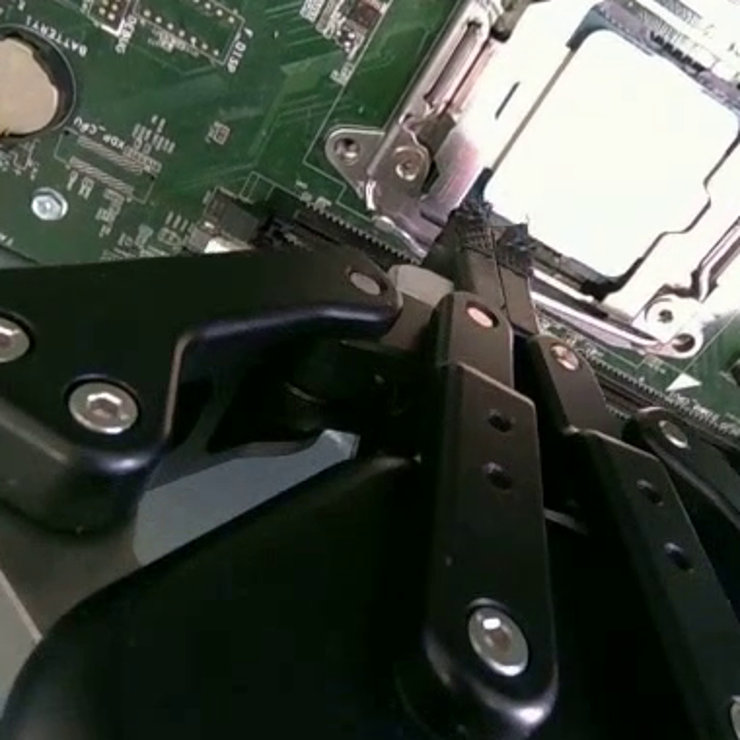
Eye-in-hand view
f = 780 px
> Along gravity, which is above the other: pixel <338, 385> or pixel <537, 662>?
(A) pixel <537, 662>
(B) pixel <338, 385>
A
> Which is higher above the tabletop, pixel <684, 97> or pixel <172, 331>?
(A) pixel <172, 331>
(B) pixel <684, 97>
A
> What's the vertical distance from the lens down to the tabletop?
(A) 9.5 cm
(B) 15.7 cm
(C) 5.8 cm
B
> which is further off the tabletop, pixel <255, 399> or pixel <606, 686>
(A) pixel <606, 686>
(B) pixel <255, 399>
A
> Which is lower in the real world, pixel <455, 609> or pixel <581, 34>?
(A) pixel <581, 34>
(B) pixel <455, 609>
A
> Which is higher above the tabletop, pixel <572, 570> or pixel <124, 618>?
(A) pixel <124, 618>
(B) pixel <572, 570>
A
